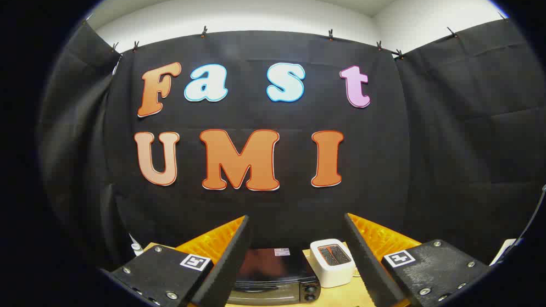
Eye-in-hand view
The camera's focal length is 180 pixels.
Prompt: From this vantage point, how far off is pixel column 310, row 70? No need to be exact.
Response: 81 centimeters

Prompt: Estimate the true distance between pixel column 198, row 143 and pixel column 383, row 37. No need to be exact.
Response: 199 centimeters

Prompt: What's the distance to pixel column 201, row 181 from the camera position? No need to be exact.
Response: 75 centimeters

Prompt: Range to pixel column 233, row 57? No need to be exact.
Response: 79 centimeters

